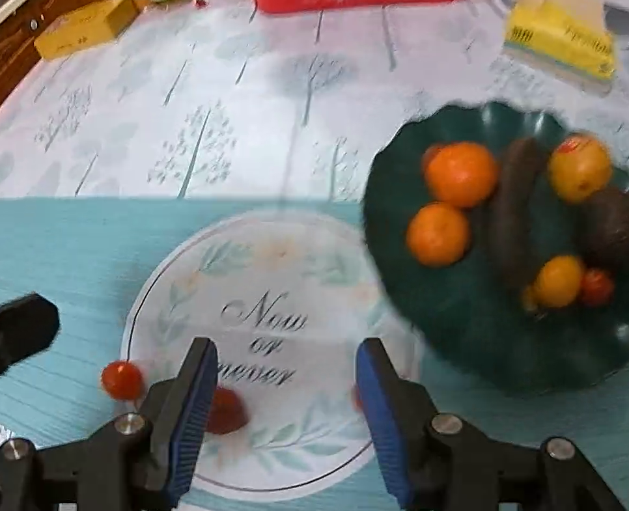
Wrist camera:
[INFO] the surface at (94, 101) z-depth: 42.7 centimetres
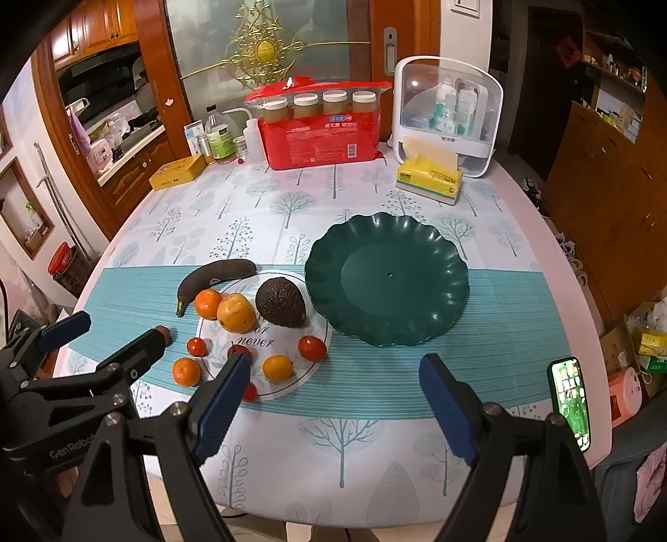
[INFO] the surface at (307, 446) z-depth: 24.6 centimetres
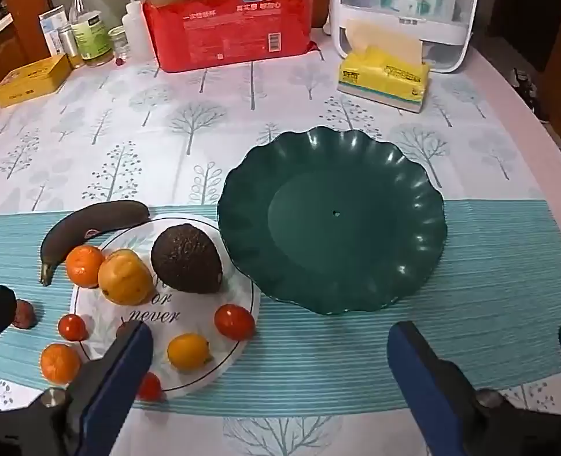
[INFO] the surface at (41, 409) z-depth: 6.7 centimetres
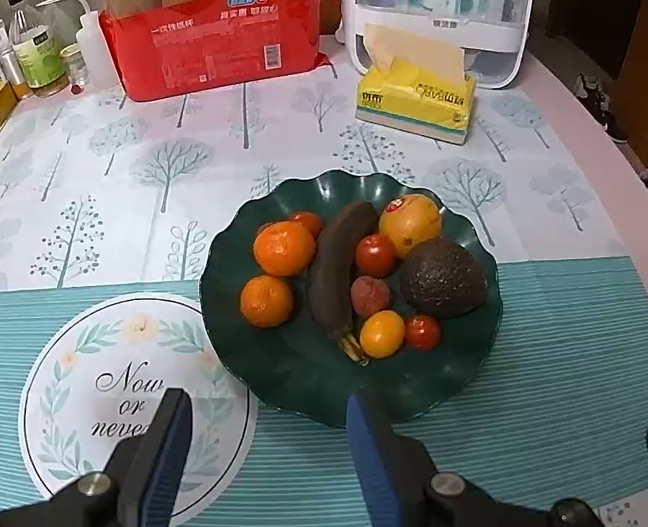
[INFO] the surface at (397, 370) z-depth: 31.0 centimetres
